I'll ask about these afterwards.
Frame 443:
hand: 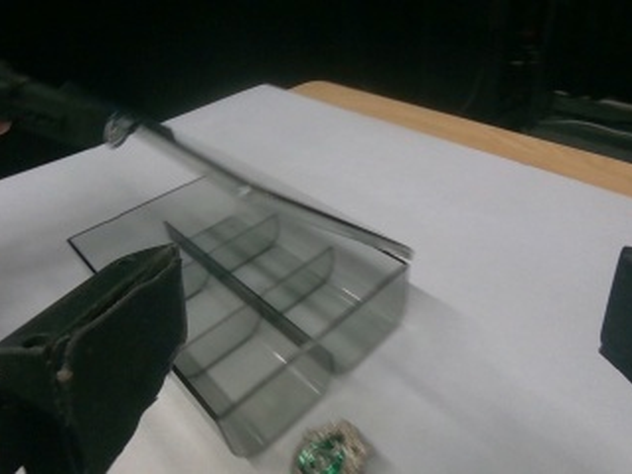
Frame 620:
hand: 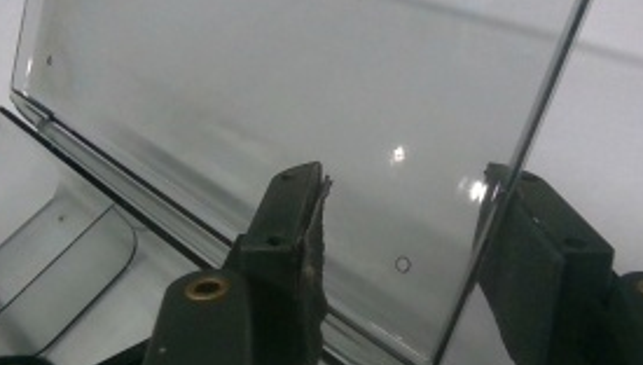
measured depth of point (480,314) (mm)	133
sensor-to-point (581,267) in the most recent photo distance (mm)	67
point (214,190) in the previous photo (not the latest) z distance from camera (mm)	342
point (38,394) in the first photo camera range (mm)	57
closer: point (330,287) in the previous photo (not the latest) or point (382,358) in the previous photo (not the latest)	point (382,358) in the previous photo (not the latest)
